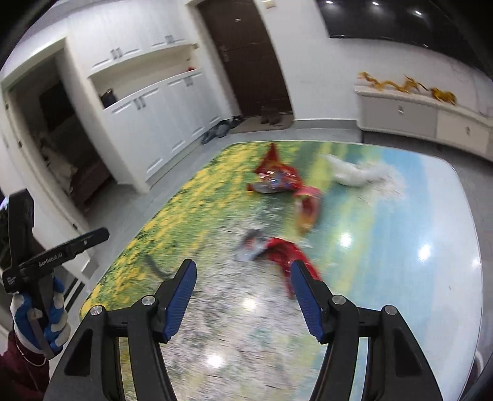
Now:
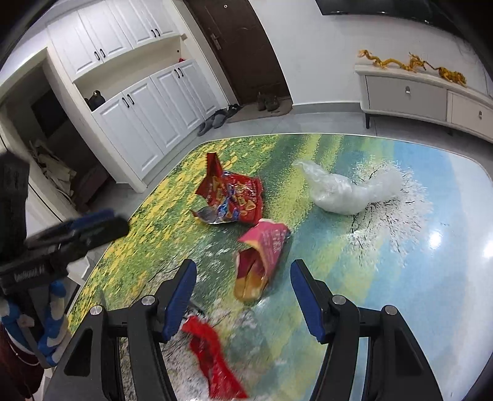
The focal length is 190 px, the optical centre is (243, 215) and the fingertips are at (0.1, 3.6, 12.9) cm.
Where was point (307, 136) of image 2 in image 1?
[323, 143]
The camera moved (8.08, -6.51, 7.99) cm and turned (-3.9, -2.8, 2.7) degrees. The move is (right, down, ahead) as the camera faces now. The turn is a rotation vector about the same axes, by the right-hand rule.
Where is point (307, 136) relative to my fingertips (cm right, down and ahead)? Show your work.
In image 1: (323, 143)
Lens distortion: too large to triangulate
Depth: about 26.5 cm
Right of the camera: about 9.9 cm
Down from the camera: about -12.1 cm
From the fingertips = (right, down, depth) - fingertips = (9.9, -12.1, 26.5) - (0.1, 3.6, 12.9) = (9.8, -15.7, 13.6) cm
Would closing now pinch that exact spot? no
